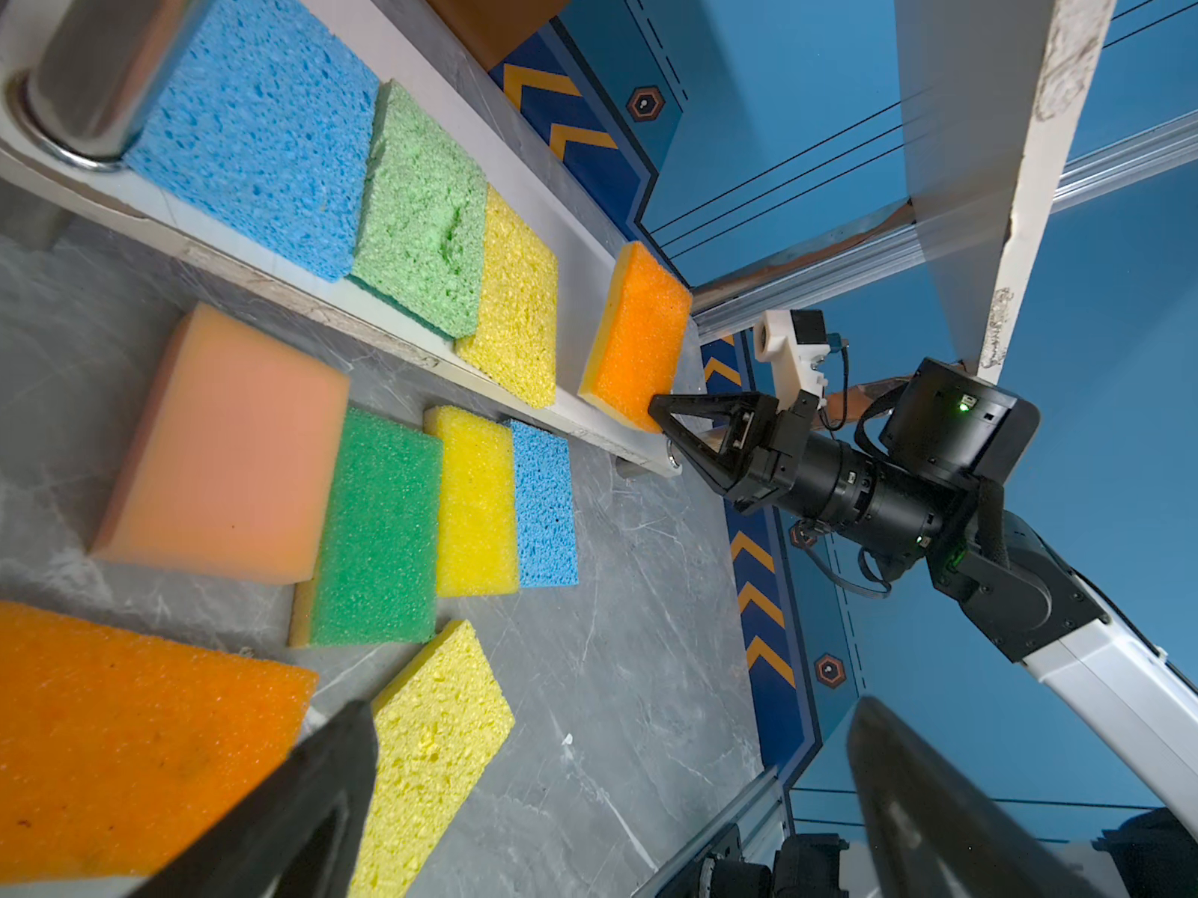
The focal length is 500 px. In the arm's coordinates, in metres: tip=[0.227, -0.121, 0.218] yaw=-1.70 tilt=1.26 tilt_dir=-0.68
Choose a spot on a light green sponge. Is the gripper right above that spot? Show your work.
Light green sponge: at (421, 229)
Going straight down, the gripper lands at: (161, 731)
Error right in the image ~ 0.016 m
Error up in the image ~ 0.216 m
Image right, in the arm's axes = (cos(yaw), sin(yaw)) = (cos(-1.70), sin(-1.70)) = (-0.129, -0.992)
Image up, in the arm's axes = (-sin(yaw), cos(yaw)) = (0.992, -0.129)
Move = error right * image right + error up * image up = 0.016 * (-0.129, -0.992) + 0.216 * (0.992, -0.129) = (0.212, -0.044) m
Goal = tip + move = (0.227, -0.121) + (0.212, -0.044) = (0.439, -0.165) m
Length of the move = sqrt(0.212**2 + (-0.044)**2) = 0.217 m
Lined up (within 0.02 m)? 0.217 >= 0.02, so no
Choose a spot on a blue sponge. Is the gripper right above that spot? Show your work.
Blue sponge: at (256, 135)
Going straight down, the gripper lands at: (161, 731)
Error right in the image ~ -0.056 m (as if seen from straight overhead; perspective puts the point's pixel right of the landing spot)
Error up in the image ~ 0.198 m
Image right, in the arm's axes = (cos(yaw), sin(yaw)) = (cos(-1.70), sin(-1.70)) = (-0.129, -0.992)
Image up, in the arm's axes = (-sin(yaw), cos(yaw)) = (0.992, -0.129)
Move = error right * image right + error up * image up = -0.056 * (-0.129, -0.992) + 0.198 * (0.992, -0.129) = (0.204, 0.030) m
Goal = tip + move = (0.227, -0.121) + (0.204, 0.030) = (0.431, -0.091) m
Length of the move = sqrt(0.204**2 + 0.030**2) = 0.206 m
Lined up (within 0.02 m)? 0.206 >= 0.02, so no
